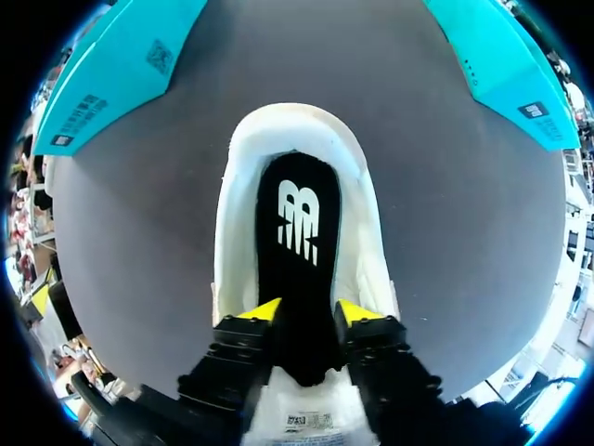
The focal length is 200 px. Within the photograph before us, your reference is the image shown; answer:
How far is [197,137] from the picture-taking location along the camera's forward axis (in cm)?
16.1

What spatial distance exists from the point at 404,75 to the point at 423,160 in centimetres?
10.7

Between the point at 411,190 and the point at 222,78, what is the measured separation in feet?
0.78

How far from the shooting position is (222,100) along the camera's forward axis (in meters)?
0.16

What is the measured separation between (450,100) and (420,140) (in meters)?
0.09

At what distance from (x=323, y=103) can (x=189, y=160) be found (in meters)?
0.15

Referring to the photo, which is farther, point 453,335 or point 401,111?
point 453,335

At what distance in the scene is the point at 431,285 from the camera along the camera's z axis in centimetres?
19.0

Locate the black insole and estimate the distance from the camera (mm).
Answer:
(299, 214), 134 mm

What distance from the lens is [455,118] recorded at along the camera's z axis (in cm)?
16.2

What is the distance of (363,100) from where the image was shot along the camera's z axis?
0.525ft

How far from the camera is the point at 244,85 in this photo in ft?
0.51

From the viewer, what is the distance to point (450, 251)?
184mm

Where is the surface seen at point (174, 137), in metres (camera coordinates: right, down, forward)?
(-0.149, -0.100, 0.160)

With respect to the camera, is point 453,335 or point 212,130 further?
point 453,335

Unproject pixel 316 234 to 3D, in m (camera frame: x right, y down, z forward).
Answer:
(0.004, 0.004, 0.136)

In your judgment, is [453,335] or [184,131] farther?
[453,335]

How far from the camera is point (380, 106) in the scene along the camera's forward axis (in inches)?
6.34
